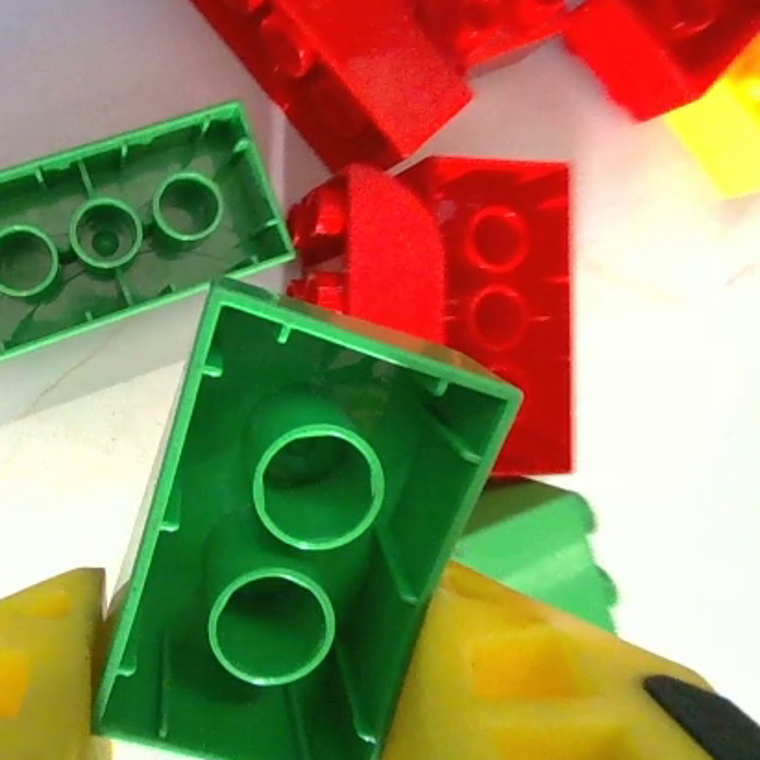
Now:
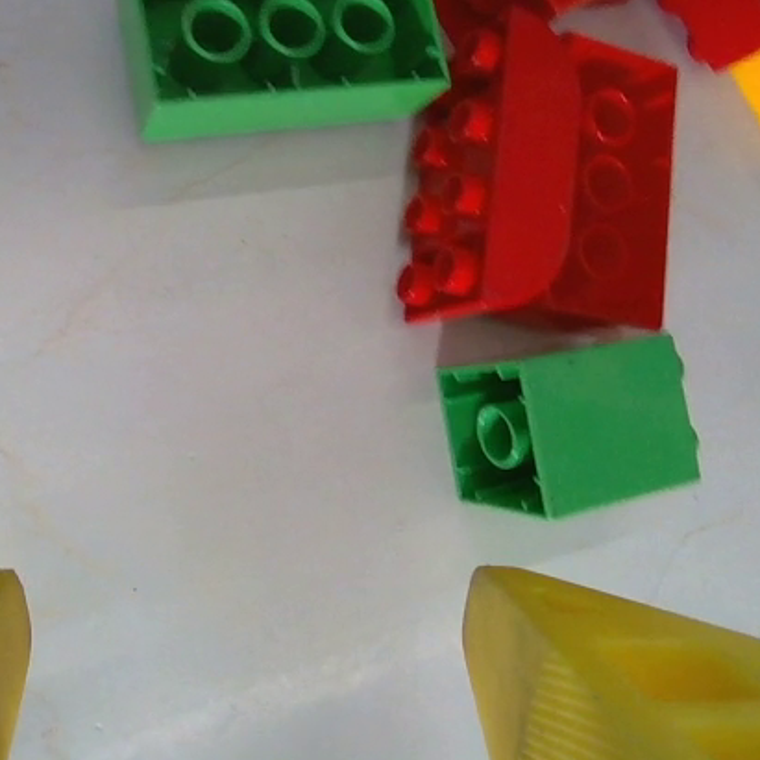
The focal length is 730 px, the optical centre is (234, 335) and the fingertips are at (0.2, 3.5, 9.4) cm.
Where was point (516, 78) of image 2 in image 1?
[362, 248]
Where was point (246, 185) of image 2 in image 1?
[107, 377]
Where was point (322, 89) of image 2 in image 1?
[145, 305]
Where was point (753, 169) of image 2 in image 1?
[696, 218]
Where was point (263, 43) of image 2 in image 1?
[78, 259]
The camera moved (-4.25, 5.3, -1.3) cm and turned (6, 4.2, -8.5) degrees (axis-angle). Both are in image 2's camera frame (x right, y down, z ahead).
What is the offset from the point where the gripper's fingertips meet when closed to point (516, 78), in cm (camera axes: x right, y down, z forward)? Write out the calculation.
Match in image 1: (362, 248)
Lens distortion: small
Corrected for the turn = (362, 248) rotated by (-6, -4.2, 8.5) degrees = (313, 341)
Disparity in y = 341 − 78 = 263 px
Pixels from centre = 341 − 335 = 6 px
Depth = (focal length × move down − pixels from centre × move ahead) ÷ disparity = (730 × 5.3 − 6 × (-1.3)) ÷ 263 = (3869 − (-7.8)) ÷ 263 = 3876.8 ÷ 263 = 14.7 cm
Right of the camera = (x − centre x) × depth ÷ focal length = (516 − 234) × 14.7 ÷ 730 = 5.7 cm
Down from the camera = (y − centre y) × depth ÷ focal length = (78 − 335) × 14.7 ÷ 730 = -5.2 cm
Offset = (right, down, depth) − fingertips = (5.7, -5.2, 14.7) − (0.2, 3.5, 9.4) = (5.5, -8.7, 5.3) cm
Between the fingers? no
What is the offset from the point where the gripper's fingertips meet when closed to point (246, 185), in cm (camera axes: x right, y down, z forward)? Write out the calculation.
Match in image 1: (107, 377)
Lens distortion: small
Corrected for the turn = (107, 377) rotated by (-6, -4.2, 8.5) degrees = (39, 432)
Disparity in y = 432 − 185 = 247 px
Pixels from centre = 432 − 335 = 97 px
Depth = (focal length × move down − pixels from centre × move ahead) ÷ disparity = (730 × 5.3 − 97 × (-1.3)) ÷ 247 = (3869 − (-126.1)) ÷ 247 = 3995.1 ÷ 247 = 16.2 cm
Right of the camera = (x − centre x) × depth ÷ focal length = (246 − 234) × 16.2 ÷ 730 = 0.3 cm
Down from the camera = (y − centre y) × depth ÷ focal length = (185 − 335) × 16.2 ÷ 730 = -3.3 cm
Offset = (right, down, depth) − fingertips = (0.3, -3.3, 16.2) − (0.2, 3.5, 9.4) = (0.1, -6.8, 6.8) cm
Between the fingers? no
